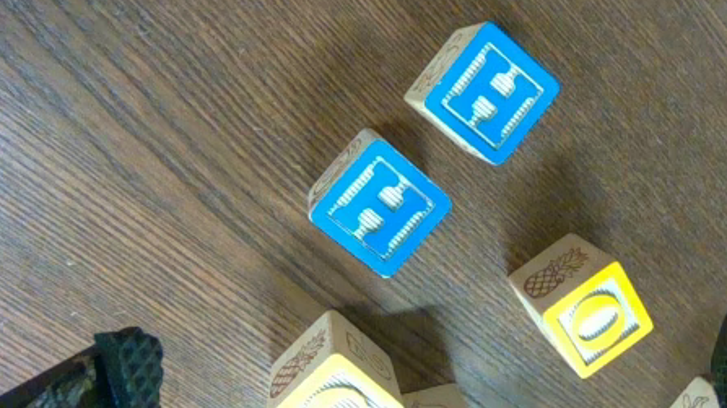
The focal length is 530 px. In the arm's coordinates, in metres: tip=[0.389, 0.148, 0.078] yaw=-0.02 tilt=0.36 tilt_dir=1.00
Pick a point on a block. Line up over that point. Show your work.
Block: at (482, 93)
Going straight down, the gripper lands at: (378, 256)
Gap right in the image ≈ 0.029 m
Gap up in the image ≈ 0.046 m
Image right, in the arm's axes = (cos(yaw), sin(yaw)) = (cos(-0.02), sin(-0.02)) = (1.000, -0.020)
Image up, in the arm's axes = (-sin(yaw), cos(yaw)) = (0.020, 1.000)
Move = gap right × image right + gap up × image up = 0.029 × (1.000, -0.020) + 0.046 × (0.020, 1.000) = (0.030, 0.045) m
New position = tip + move = (0.389, 0.148) + (0.030, 0.045) = (0.419, 0.193) m
Length of the move = √(0.030² + 0.045²) = 0.054 m
Lined up before the move (within 0.02 m)? 0.054 ≥ 0.02, so no
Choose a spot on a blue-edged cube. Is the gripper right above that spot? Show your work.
Blue-edged cube: at (378, 205)
Going straight down, the gripper lands at: (378, 256)
Gap right in the image ≈ 0.001 m
Gap up in the image ≈ 0.015 m
Image right, in the arm's axes = (cos(yaw), sin(yaw)) = (cos(-0.02), sin(-0.02)) = (1.000, -0.020)
Image up, in the arm's axes = (-sin(yaw), cos(yaw)) = (0.020, 1.000)
Move = gap right × image right + gap up × image up = 0.001 × (1.000, -0.020) + 0.015 × (0.020, 1.000) = (0.001, 0.015) m
New position = tip + move = (0.389, 0.148) + (0.001, 0.015) = (0.390, 0.163) m
Length of the move = √(0.001² + 0.015²) = 0.015 m
Lined up (within 0.02 m)? 0.015 < 0.02, so yes
